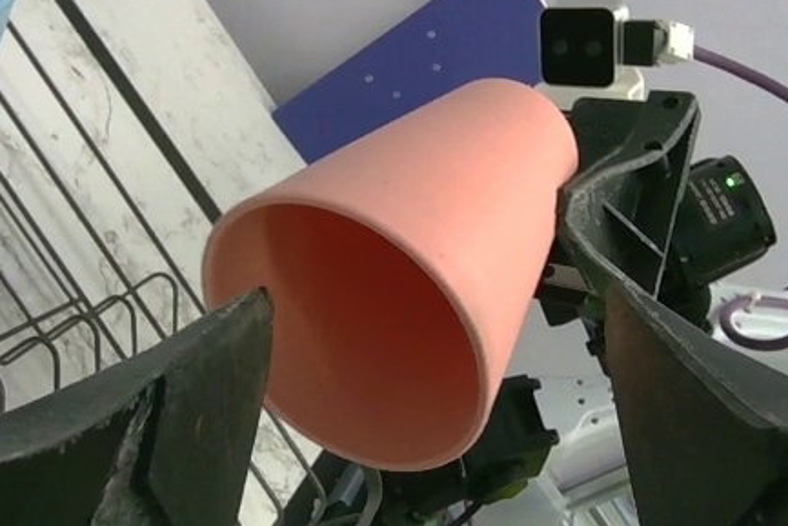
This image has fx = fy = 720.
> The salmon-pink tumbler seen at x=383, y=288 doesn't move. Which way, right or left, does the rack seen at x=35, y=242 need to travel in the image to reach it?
right
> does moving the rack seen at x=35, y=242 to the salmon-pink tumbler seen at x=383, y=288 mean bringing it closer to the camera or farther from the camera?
closer
